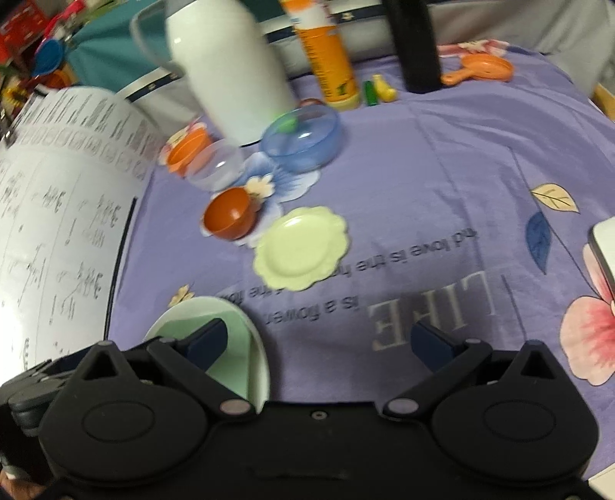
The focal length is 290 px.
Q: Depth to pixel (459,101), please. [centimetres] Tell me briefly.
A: Pixel (459,101) sits 31.9 centimetres from the camera.
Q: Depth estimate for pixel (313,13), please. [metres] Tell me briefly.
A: Along the camera's viewing axis, pixel (313,13) is 0.260 metres out.
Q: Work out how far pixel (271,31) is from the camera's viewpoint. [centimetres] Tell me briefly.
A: Measured from the camera, pixel (271,31) is 39.3 centimetres away.
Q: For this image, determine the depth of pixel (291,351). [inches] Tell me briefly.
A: In camera coordinates, pixel (291,351) has a depth of 9.2 inches.
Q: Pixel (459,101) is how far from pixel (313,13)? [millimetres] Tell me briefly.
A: The 3D distance between pixel (313,13) and pixel (459,101) comes to 227 millimetres.
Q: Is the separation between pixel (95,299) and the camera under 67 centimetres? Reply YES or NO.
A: YES.
